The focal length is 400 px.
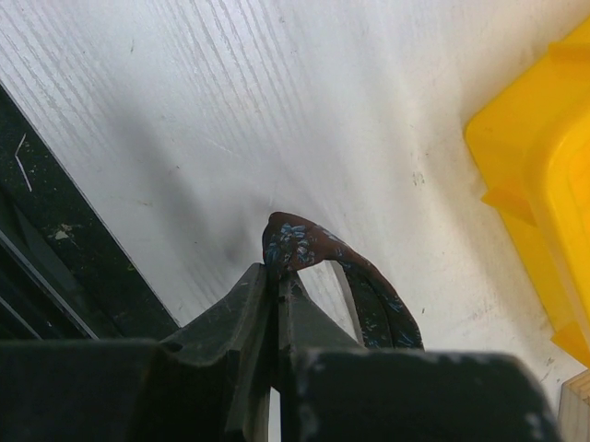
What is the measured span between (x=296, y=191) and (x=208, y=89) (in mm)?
58

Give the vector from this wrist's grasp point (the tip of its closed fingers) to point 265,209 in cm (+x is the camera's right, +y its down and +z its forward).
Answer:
(-0.6, -2.4, 3.2)

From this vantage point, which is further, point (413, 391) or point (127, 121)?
point (127, 121)

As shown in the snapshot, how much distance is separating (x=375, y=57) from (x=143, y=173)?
10.8 cm

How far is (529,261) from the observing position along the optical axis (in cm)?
23.6

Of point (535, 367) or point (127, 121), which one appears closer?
point (127, 121)

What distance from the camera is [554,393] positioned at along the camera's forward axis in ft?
1.116

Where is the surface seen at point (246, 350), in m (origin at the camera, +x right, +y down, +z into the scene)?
(-0.009, 0.025, 0.077)

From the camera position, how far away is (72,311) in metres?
0.183

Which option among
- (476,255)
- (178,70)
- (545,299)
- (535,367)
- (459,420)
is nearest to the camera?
(459,420)

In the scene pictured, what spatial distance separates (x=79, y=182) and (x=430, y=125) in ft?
0.512

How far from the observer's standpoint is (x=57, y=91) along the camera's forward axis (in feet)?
0.448

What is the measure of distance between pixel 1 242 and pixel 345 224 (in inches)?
5.91

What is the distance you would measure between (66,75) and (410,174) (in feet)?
0.501

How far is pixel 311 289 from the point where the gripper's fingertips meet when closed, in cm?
6.4

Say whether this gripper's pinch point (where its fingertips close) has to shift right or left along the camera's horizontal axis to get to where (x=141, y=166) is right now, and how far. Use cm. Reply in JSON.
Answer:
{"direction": "left", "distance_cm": 5.3}

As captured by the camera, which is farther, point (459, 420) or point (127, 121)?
point (127, 121)

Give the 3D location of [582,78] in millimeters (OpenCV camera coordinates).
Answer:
(114, -57, 160)

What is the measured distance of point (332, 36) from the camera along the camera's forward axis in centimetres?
16.0

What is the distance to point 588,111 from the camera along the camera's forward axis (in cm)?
13.8

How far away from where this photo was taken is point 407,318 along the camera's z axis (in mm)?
160

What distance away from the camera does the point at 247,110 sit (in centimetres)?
16.1

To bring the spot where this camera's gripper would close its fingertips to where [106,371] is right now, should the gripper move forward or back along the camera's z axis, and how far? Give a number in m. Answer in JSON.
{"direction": "back", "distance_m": 0.117}

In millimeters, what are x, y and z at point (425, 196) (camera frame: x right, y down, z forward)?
(68, -13, 208)

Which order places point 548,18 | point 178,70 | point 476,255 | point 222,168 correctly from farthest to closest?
1. point 476,255
2. point 548,18
3. point 222,168
4. point 178,70

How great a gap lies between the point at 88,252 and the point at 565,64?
228 millimetres

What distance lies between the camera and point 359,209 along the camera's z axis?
0.198m
